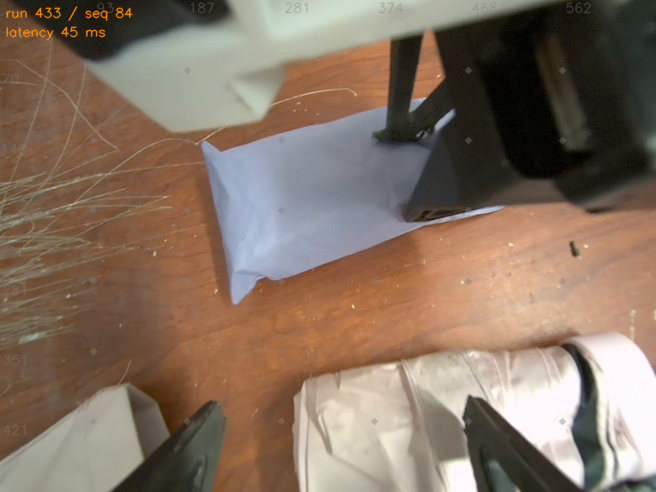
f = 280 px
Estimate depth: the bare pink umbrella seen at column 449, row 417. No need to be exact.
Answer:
Around 4 inches.
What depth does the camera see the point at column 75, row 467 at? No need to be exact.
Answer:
Around 5 inches.
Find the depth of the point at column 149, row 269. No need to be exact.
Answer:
Around 7 inches.
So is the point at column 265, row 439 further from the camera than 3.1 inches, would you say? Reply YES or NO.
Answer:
YES.
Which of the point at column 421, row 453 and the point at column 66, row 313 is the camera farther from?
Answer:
The point at column 66, row 313.
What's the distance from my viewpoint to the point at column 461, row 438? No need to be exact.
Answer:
Around 4 inches.
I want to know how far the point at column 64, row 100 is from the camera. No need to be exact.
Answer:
Around 9 inches.
